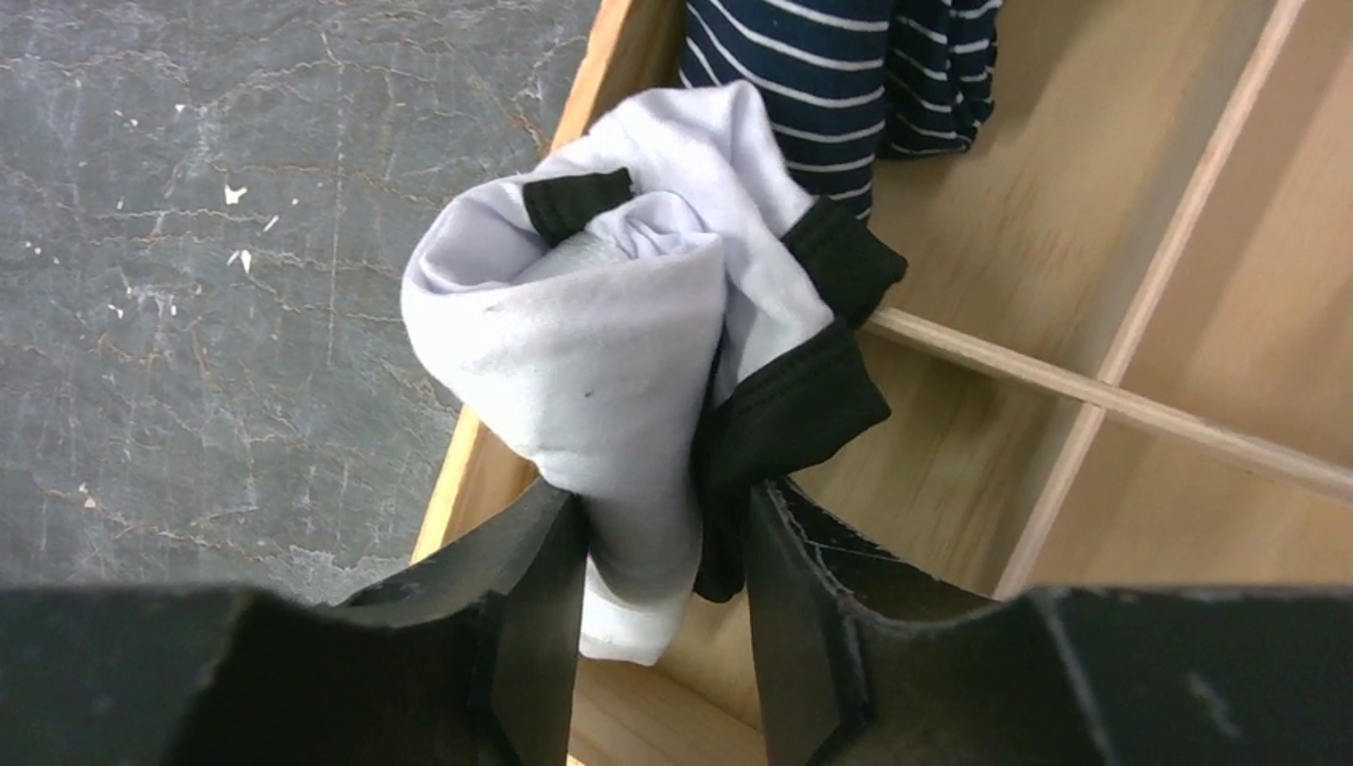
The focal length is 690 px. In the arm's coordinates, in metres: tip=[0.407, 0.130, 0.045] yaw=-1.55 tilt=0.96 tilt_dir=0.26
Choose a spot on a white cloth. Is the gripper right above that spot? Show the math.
White cloth: at (570, 347)
Going straight down, the gripper lands at: (665, 462)
Error right in the image ~ 0.001 m
Error up in the image ~ 0.021 m
Image right, in the arm's axes = (cos(yaw), sin(yaw)) = (cos(-1.55), sin(-1.55)) = (0.021, -1.000)
Image up, in the arm's axes = (-sin(yaw), cos(yaw)) = (1.000, 0.021)
Move = error right * image right + error up * image up = 0.001 * (0.021, -1.000) + 0.021 * (1.000, 0.021) = (0.021, -0.001) m
New position = tip + move = (0.407, 0.130) + (0.021, -0.001) = (0.428, 0.129) m
Distance to move = sqrt(0.021**2 + (-0.001)**2) = 0.021 m
Lined up (within 0.02 m)? 0.021 >= 0.02, so no
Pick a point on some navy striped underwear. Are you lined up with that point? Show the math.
Navy striped underwear: at (867, 71)
Going straight down, the gripper lands at: (665, 462)
Error right in the image ~ 0.044 m
Error up in the image ~ 0.075 m
Image right, in the arm's axes = (cos(yaw), sin(yaw)) = (cos(-1.55), sin(-1.55)) = (0.021, -1.000)
Image up, in the arm's axes = (-sin(yaw), cos(yaw)) = (1.000, 0.021)
Move = error right * image right + error up * image up = 0.044 * (0.021, -1.000) + 0.075 * (1.000, 0.021) = (0.076, -0.042) m
New position = tip + move = (0.407, 0.130) + (0.076, -0.042) = (0.483, 0.088) m
Distance to move = sqrt(0.076**2 + (-0.042)**2) = 0.087 m
Lined up (within 0.02 m)? 0.087 >= 0.02, so no
